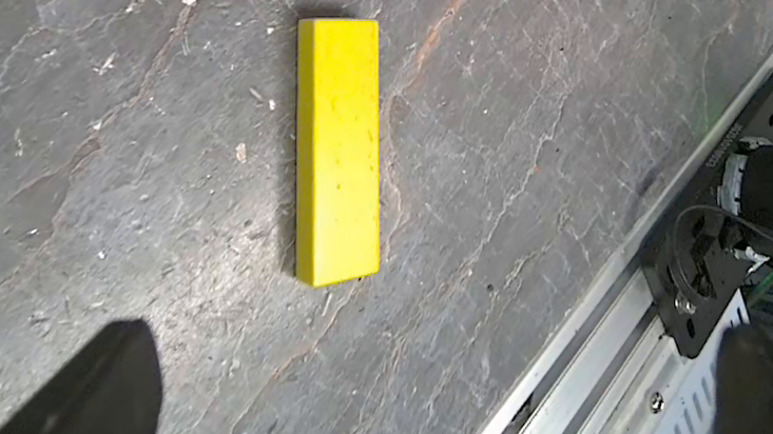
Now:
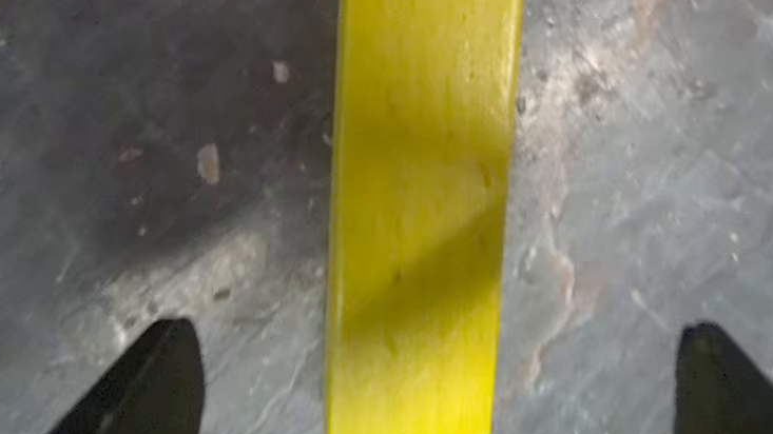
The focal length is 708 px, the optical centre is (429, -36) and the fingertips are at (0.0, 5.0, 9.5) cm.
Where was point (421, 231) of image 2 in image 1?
[346, 165]
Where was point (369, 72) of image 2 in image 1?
[322, 94]
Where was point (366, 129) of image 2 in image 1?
[322, 119]
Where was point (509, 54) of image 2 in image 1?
[375, 84]
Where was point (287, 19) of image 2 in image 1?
[274, 79]
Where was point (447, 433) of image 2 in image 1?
[362, 265]
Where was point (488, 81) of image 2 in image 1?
[368, 97]
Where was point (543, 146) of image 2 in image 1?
[383, 132]
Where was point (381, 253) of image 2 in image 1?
[330, 176]
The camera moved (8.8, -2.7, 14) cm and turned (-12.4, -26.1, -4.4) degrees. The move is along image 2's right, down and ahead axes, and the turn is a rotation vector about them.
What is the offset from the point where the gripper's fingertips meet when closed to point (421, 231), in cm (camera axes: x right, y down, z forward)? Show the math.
Match in image 1: (346, 165)
Lens distortion: small
Without the rotation = (346, 165) rotated by (12.4, 26.1, 4.4) degrees = (667, 16)
Disparity in x = 667 - 421 = 246 px
Pixels from centre = 667 - 429 = 238 px
Depth = (focal length × move right - pixels from centre × move ahead) / disparity = (708 × 8.8 - 238 × 14) / 246 = (6230.4 - 3332) / 246 = 2898.4 / 246 = 11.8 cm
Right of the camera ≈ -0.1 cm
Down from the camera ≈ 4.2 cm
Offset = (right, down, depth) - fingertips = (-0.1, 4.2, 11.8) - (0.0, 5.0, 9.5) = (-0.1, -0.8, 2.3) cm
Between the fingers? no
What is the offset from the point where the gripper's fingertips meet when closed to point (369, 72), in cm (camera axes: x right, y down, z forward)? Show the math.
Match in image 1: (322, 94)
Lens distortion: small
Without the rotation = (322, 94) rotated by (12.4, 26.1, 4.4) degrees = (648, -57)
Disparity in x = 648 - 369 = 279 px
Pixels from centre = 648 - 429 = 219 px
Depth = (focal length × move right - pixels from centre × move ahead) / disparity = (708 × 8.8 - 219 × 14) / 279 = (6230.4 - 3066) / 279 = 3164.4 / 279 = 11.3 cm
Right of the camera = (x - centre x) × depth / focal length = (369 - 429) × 11.3 / 708 = -1.0 cm
Down from the camera = (y - centre y) × depth / focal length = (72 - (-36)) × 11.3 / 708 = 1.7 cm
Offset = (right, down, depth) - fingertips = (-1.0, 1.7, 11.3) - (0.0, 5.0, 9.5) = (-1.0, -3.3, 1.8) cm
Between the fingers? no
